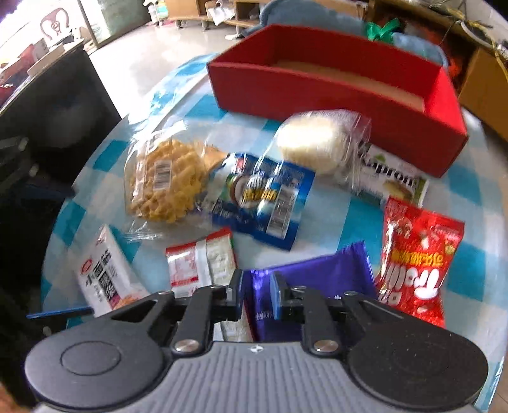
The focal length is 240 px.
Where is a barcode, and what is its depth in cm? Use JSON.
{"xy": [284, 202], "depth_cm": 19.0}
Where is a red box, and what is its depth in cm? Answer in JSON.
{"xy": [284, 71], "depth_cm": 20.0}
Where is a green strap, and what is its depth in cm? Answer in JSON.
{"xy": [374, 33], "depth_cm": 27.3}
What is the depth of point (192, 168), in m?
0.195
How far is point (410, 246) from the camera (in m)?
0.157
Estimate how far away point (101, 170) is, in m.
0.271
